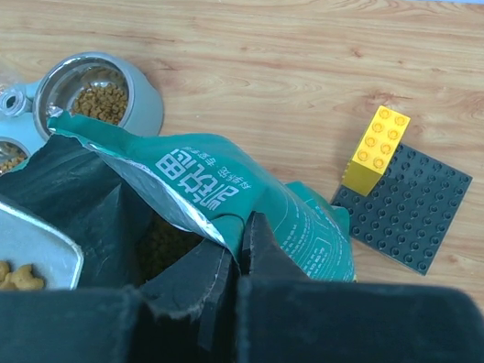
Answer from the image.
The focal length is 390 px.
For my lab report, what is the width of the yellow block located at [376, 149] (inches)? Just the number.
1.2
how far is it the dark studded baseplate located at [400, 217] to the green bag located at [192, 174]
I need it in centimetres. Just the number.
37.5
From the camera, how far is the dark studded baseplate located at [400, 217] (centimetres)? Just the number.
45.2
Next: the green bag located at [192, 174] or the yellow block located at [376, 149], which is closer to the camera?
green bag
